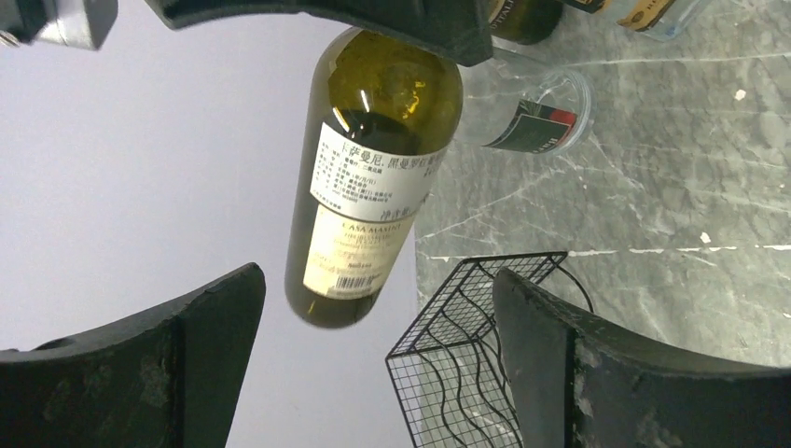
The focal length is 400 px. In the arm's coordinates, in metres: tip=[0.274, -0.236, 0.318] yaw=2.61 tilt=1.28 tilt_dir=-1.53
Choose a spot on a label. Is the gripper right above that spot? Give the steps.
Label: pixel (355, 246)
Spot straight below the gripper: (749, 263)
Error right in the picture ≈ -0.074 m
Error up in the picture ≈ 0.010 m
Picture right, in the arm's axes = (cos(yaw), sin(yaw)) = (cos(2.61), sin(2.61)) = (-0.862, 0.507)
Picture up, in the arm's axes = (-sin(yaw), cos(yaw)) = (-0.507, -0.862)
Move = error right · picture right + error up · picture up = -0.074 · (-0.862, 0.507) + 0.010 · (-0.507, -0.862) = (0.059, -0.046) m
Goal = tip + move = (0.274, -0.236) + (0.059, -0.046) = (0.333, -0.282) m
Length of the move = √(0.059² + (-0.046)²) = 0.075 m
Lined up (within 0.02 m)? 0.075 ≥ 0.02, so no
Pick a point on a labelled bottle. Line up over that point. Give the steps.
Labelled bottle: pixel (528, 109)
Spot straight below the gripper: (749, 263)
Error right in the picture ≈ -0.122 m
Error up in the picture ≈ 0.135 m
Picture right, in the arm's axes = (cos(yaw), sin(yaw)) = (cos(2.61), sin(2.61)) = (-0.862, 0.507)
Picture up, in the arm's axes = (-sin(yaw), cos(yaw)) = (-0.507, -0.862)
Move = error right · picture right + error up · picture up = -0.122 · (-0.862, 0.507) + 0.135 · (-0.507, -0.862) = (0.037, -0.178) m
Goal = tip + move = (0.274, -0.236) + (0.037, -0.178) = (0.311, -0.414) m
Length of the move = √(0.037² + (-0.178)²) = 0.182 m
Lined up to begin with (within 0.02 m)? 0.182 ≥ 0.02, so no
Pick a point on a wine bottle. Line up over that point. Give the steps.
Wine bottle: pixel (522, 19)
Spot straight below the gripper: (749, 263)
Error right in the picture ≈ -0.170 m
Error up in the picture ≈ 0.257 m
Picture right, in the arm's axes = (cos(yaw), sin(yaw)) = (cos(2.61), sin(2.61)) = (-0.862, 0.507)
Picture up, in the arm's axes = (-sin(yaw), cos(yaw)) = (-0.507, -0.862)
Move = error right · picture right + error up · picture up = -0.170 · (-0.862, 0.507) + 0.257 · (-0.507, -0.862) = (0.016, -0.308) m
Goal = tip + move = (0.274, -0.236) + (0.016, -0.308) = (0.290, -0.544) m
Length of the move = √(0.016² + (-0.308)²) = 0.308 m
Lined up to begin with (within 0.02 m)? 0.308 ≥ 0.02, so no
